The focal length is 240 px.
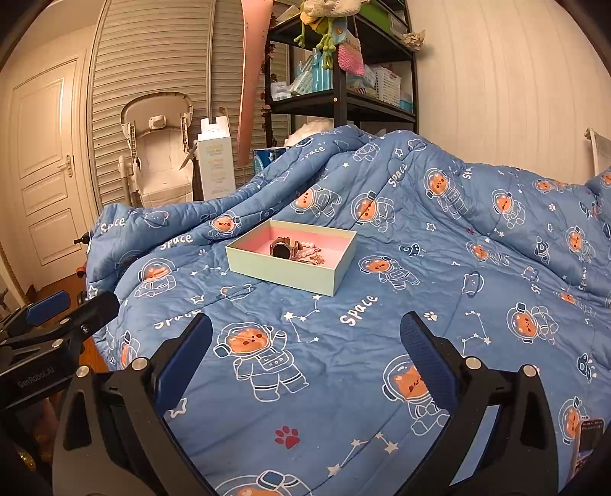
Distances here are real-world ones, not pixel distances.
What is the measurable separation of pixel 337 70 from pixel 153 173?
1.208 metres

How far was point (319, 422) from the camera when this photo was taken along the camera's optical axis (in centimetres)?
16.3

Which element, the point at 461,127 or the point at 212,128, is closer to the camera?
the point at 212,128

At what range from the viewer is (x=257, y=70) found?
82.4 centimetres

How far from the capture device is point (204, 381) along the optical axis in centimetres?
19.5

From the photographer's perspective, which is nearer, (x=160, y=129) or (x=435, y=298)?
(x=435, y=298)

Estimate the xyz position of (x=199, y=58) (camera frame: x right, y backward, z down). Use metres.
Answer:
(-0.746, -1.141, -1.334)

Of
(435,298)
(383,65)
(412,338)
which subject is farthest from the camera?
(383,65)

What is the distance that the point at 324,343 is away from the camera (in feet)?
0.856

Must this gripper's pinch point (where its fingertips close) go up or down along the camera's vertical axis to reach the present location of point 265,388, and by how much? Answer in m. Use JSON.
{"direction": "down", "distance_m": 0.103}

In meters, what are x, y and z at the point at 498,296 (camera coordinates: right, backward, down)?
(0.324, -0.287, 0.085)

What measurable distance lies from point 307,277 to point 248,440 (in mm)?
243

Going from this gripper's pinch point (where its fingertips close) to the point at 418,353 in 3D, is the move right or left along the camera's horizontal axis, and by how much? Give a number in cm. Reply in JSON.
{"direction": "right", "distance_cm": 4.8}

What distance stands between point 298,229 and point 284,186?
0.126 meters

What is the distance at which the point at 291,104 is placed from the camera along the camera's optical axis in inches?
36.55

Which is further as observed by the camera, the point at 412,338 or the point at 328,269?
the point at 328,269

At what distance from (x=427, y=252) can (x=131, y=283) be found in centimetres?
59.7

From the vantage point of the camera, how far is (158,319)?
0.904 ft

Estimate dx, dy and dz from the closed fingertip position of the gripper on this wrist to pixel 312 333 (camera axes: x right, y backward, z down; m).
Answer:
(0.008, -0.149, 0.072)

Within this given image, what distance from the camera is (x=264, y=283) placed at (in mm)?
387

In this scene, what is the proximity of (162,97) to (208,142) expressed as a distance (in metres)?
0.903

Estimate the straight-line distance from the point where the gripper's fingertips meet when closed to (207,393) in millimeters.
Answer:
154

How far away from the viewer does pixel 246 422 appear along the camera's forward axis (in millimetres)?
159

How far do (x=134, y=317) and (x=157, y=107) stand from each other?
4.557 feet

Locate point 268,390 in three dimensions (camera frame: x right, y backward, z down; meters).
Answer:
(-0.035, -0.195, 0.140)

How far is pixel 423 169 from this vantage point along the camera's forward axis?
1.635 ft

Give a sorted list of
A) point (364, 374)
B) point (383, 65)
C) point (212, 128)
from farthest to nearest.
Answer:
1. point (383, 65)
2. point (212, 128)
3. point (364, 374)
